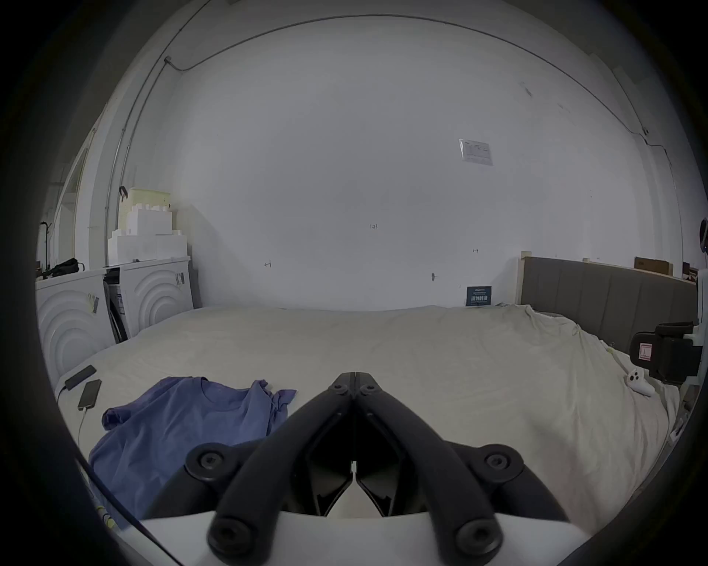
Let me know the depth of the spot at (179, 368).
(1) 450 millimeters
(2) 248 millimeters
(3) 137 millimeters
1
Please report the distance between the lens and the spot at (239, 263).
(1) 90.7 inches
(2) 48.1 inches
2
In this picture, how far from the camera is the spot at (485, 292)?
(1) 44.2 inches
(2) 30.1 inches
1
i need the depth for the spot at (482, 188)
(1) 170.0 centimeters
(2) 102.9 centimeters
2
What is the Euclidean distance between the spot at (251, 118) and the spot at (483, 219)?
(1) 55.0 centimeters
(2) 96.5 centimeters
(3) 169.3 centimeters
3
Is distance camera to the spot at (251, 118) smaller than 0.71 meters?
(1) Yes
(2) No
2
